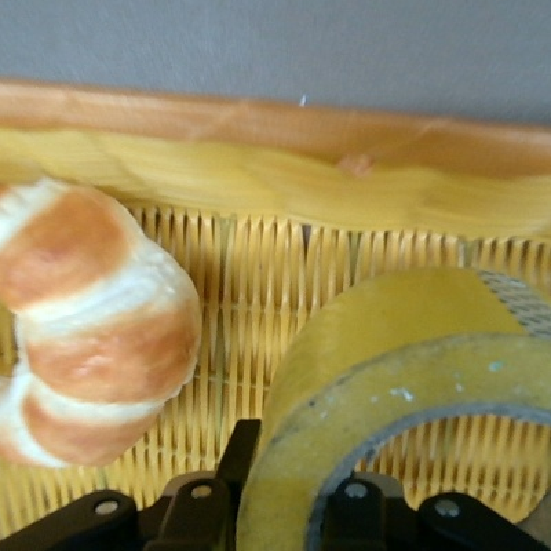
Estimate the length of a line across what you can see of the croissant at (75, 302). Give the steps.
Real size ≈ 9.3 cm
Endpoints: (57, 180), (99, 465)
Size in the image = √((99 - 57)² + (465 - 180)²) = 288 px
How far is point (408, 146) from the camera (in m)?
0.127
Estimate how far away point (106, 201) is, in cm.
16.4
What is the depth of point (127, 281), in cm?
15.8
